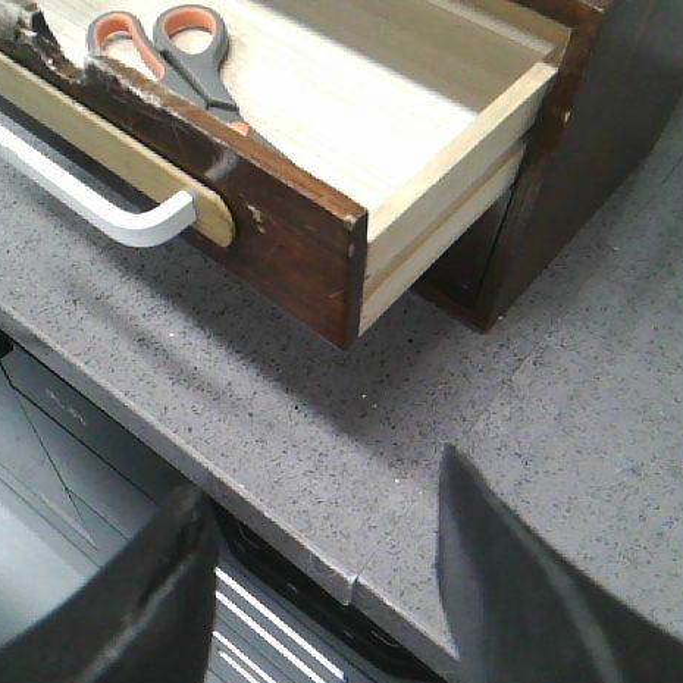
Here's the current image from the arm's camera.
Check whether the scissors lies right of the TCP. (yes/no)
No
The drawer near 397,110 is to the right of the end effector, true? (yes/no)
Yes
Does the white bar handle lie left or right of the jaws?
Left
